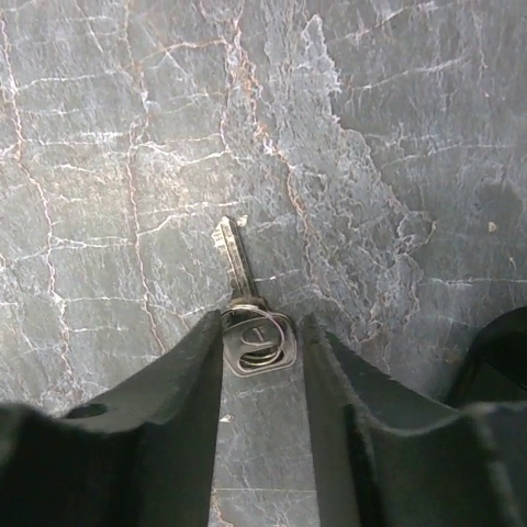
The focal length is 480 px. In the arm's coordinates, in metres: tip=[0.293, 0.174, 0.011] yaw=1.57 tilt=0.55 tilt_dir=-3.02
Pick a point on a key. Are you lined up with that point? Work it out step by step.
Key: pixel (260, 339)
Spot straight below the gripper: (262, 316)
Error right in the picture ≈ -0.001 m
Error up in the picture ≈ -0.008 m
Picture right, in the arm's axes = (cos(yaw), sin(yaw)) = (cos(1.57), sin(1.57)) = (0.001, 1.000)
Picture up, in the arm's axes = (-sin(yaw), cos(yaw)) = (-1.000, 0.001)
Move = error right * picture right + error up * picture up = -0.001 * (0.001, 1.000) + (-0.008) * (-1.000, 0.001) = (0.008, -0.001) m
Target = tip + move = (0.293, 0.174) + (0.008, -0.001) = (0.301, 0.173) m
Length of the move = sqrt(0.008^2 + (-0.001)^2) = 0.008 m
Lined up (within 0.02 m)? 0.008 < 0.02, so yes
